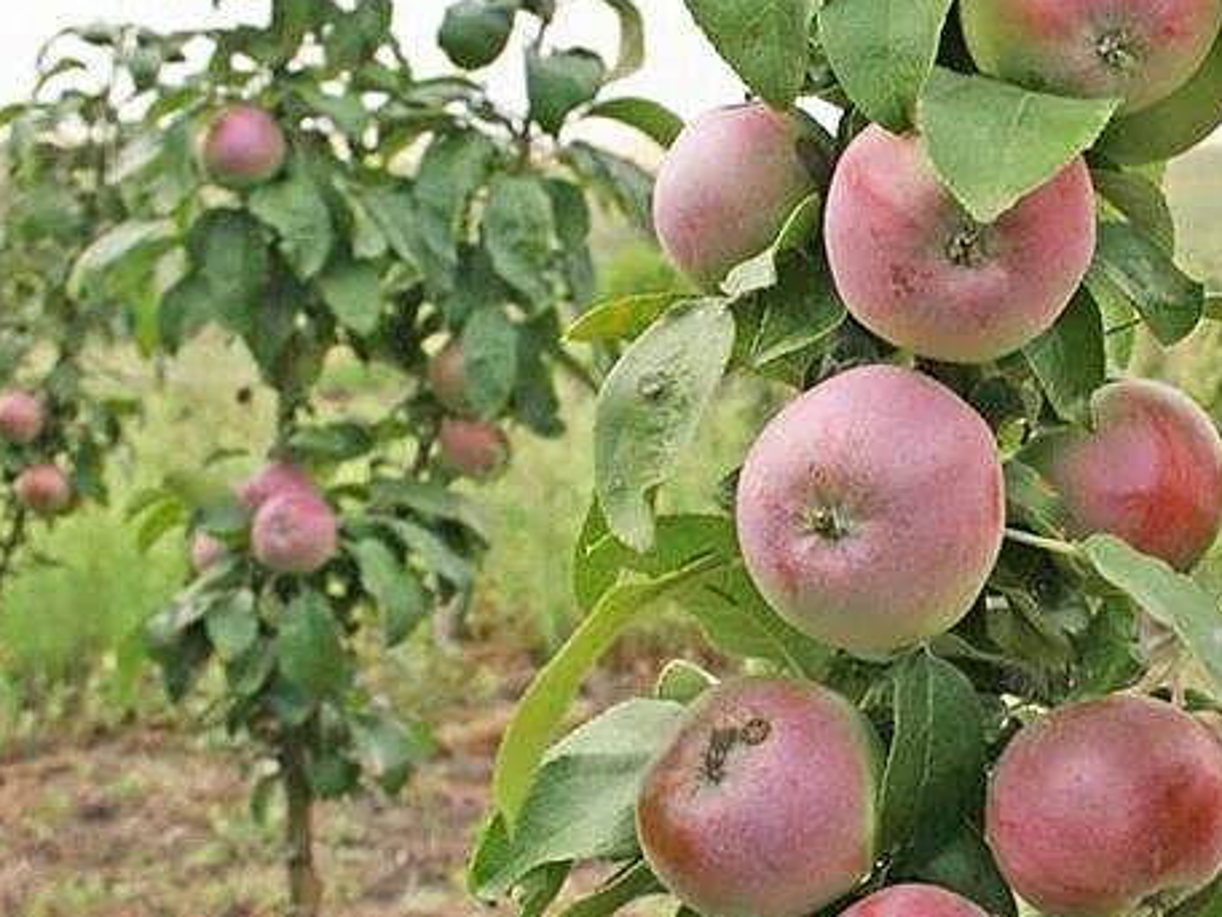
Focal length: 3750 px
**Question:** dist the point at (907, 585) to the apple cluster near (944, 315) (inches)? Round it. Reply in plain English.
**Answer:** As the crow flies, the point at (907, 585) to the apple cluster near (944, 315) is 3in.

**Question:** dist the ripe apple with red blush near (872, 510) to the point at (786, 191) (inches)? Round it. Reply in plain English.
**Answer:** As the crow flies, the ripe apple with red blush near (872, 510) to the point at (786, 191) is 4in.

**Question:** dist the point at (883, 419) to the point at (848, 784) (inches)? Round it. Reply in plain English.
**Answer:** As the crow flies, the point at (883, 419) to the point at (848, 784) is 4in.

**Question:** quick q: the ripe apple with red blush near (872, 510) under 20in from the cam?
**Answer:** Nope.

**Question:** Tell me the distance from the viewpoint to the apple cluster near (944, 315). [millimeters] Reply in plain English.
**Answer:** Measured from the camera, the apple cluster near (944, 315) is 969mm away.

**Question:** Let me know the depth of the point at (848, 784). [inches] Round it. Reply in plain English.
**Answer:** Seen from the camera, the point at (848, 784) lies at a depth of 39in.

